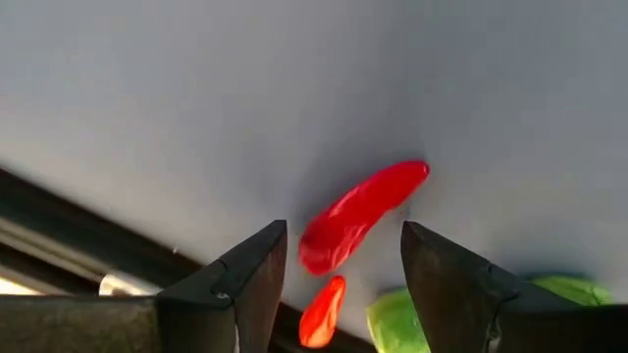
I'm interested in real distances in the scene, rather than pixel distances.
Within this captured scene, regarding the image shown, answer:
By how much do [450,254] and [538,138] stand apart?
0.141 feet

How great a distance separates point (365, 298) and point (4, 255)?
18.0 cm

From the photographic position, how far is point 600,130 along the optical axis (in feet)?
0.275

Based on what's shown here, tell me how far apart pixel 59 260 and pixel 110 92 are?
102 mm

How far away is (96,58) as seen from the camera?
98mm

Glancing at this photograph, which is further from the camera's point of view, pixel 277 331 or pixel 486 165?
pixel 277 331

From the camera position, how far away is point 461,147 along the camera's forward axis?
94 millimetres

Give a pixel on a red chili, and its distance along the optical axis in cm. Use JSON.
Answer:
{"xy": [358, 215], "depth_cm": 10.7}

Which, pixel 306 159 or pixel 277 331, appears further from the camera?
pixel 277 331

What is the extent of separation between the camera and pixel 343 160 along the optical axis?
10.6cm

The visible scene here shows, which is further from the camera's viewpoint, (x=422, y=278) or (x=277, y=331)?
(x=277, y=331)

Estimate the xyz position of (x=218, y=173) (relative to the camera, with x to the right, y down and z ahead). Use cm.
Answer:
(-3.7, -0.2, 12.0)

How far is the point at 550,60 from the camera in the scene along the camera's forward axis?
0.247 ft

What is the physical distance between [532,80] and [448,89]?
0.020 meters

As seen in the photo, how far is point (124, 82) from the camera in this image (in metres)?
0.102

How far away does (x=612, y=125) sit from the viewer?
8.2 cm

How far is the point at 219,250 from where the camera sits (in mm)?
154

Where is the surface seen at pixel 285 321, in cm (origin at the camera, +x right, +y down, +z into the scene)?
(-1.6, 7.3, 16.2)
